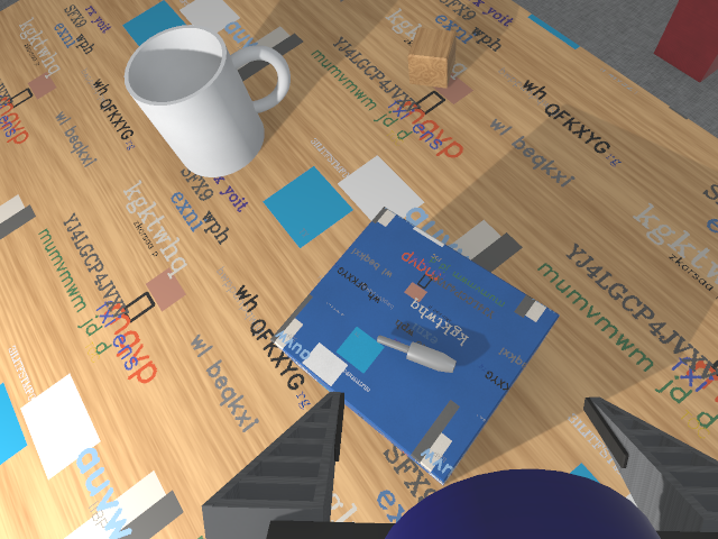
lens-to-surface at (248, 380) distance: 33.8 cm.
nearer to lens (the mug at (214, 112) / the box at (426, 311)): The box.
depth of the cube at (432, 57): 39.0 cm.
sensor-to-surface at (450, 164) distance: 38.4 cm.
